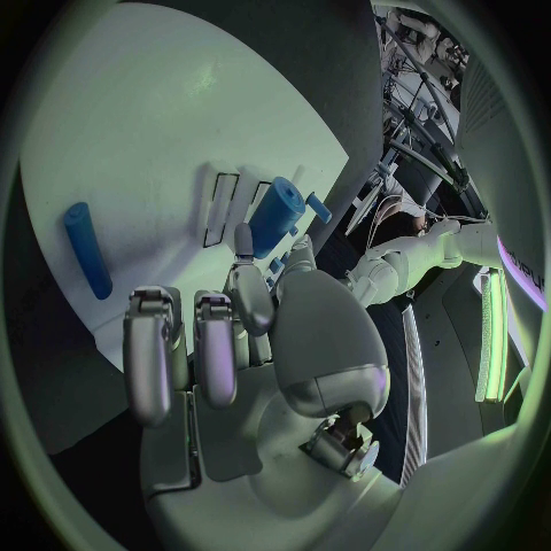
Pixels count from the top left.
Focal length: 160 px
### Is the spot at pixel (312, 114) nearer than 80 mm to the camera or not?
No.

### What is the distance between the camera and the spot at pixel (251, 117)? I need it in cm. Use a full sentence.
Looking through the camera, the spot at pixel (251, 117) is about 8.6 cm away.

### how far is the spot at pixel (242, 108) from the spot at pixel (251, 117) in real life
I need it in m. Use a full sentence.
Measured in 3D, the distance from the spot at pixel (251, 117) to the spot at pixel (242, 108) is 0.010 m.

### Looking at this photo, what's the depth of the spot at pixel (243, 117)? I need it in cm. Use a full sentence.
Relative to the camera, the spot at pixel (243, 117) sits at a depth of 8.3 cm.

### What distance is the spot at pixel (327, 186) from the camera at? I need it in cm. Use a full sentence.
From the lens, the spot at pixel (327, 186) is about 26.4 cm away.

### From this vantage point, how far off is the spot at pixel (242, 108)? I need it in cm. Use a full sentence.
The spot at pixel (242, 108) lies at roughly 7.7 cm from the camera.

